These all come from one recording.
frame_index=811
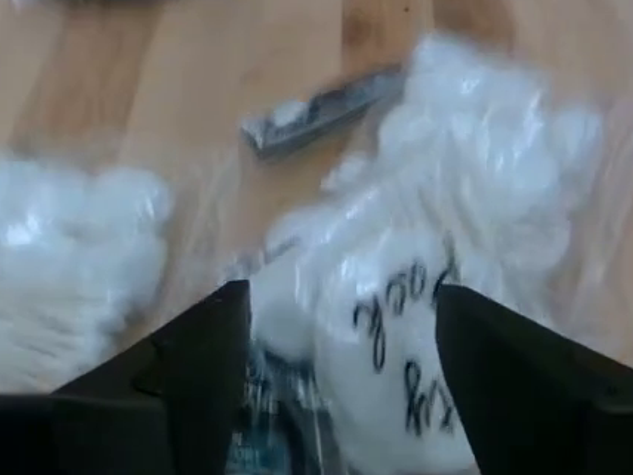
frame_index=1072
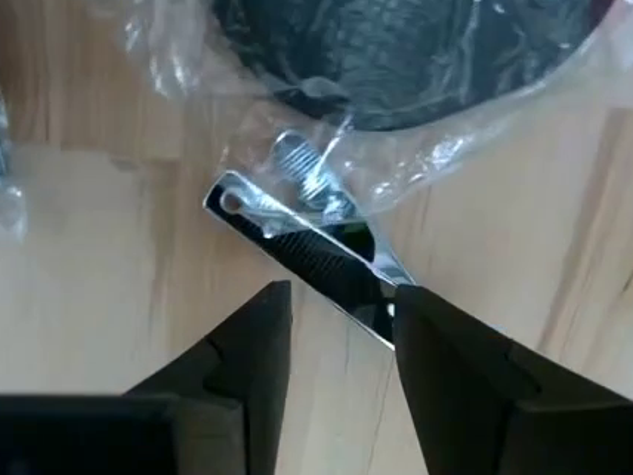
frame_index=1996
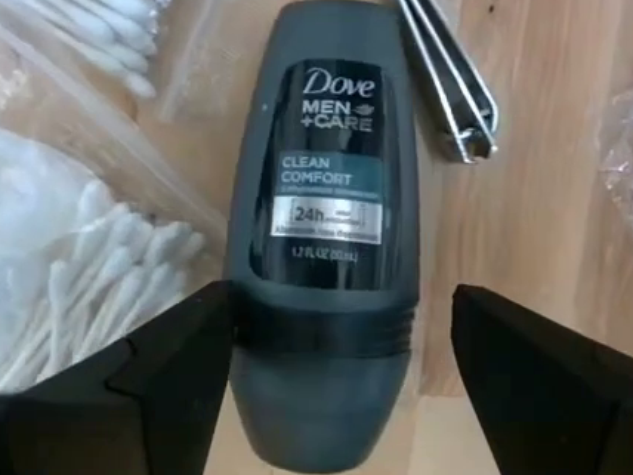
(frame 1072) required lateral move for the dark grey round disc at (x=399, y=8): right
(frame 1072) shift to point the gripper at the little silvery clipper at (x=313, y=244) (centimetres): 0.7 to the left and 0.5 up
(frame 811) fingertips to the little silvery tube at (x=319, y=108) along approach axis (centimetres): 10.2
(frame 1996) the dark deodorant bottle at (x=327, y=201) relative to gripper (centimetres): 0.5 to the left, 2.3 up and 0.1 forward
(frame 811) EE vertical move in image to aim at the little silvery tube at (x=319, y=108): up
